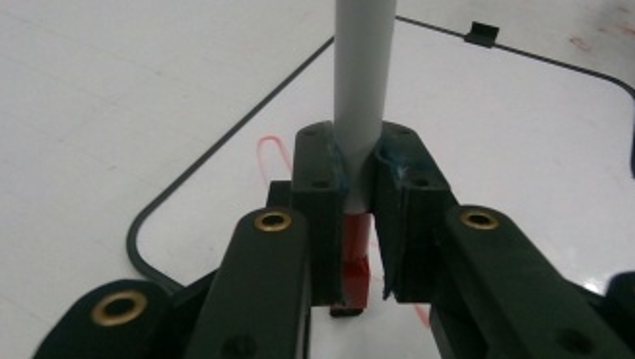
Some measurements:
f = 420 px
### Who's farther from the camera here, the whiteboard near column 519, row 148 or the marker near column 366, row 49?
whiteboard

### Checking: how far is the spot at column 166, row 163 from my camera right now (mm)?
178

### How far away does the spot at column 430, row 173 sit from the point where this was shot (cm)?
8.8

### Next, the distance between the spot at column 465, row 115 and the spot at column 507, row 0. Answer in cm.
14.2

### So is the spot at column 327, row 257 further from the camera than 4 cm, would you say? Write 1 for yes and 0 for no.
1

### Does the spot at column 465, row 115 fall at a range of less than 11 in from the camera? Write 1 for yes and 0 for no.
1

